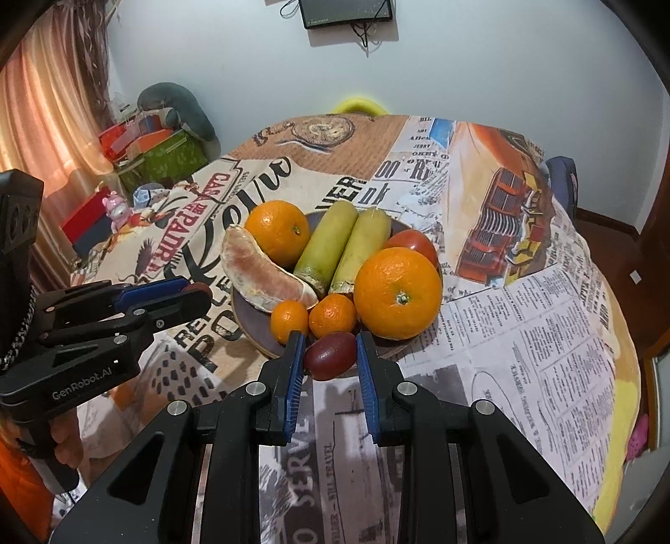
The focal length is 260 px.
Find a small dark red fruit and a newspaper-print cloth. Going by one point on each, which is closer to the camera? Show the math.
Small dark red fruit: at (331, 355), depth ~ 11.0 cm
Newspaper-print cloth: at (529, 331), depth ~ 17.1 cm
Comparison: 11.0 < 17.1
Answer: small dark red fruit
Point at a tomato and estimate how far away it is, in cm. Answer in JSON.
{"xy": [410, 239], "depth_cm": 20.4}
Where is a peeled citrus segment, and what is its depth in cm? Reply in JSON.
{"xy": [264, 284], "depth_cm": 21.6}
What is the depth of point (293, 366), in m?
0.092
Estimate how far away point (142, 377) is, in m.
0.193
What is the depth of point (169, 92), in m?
0.978
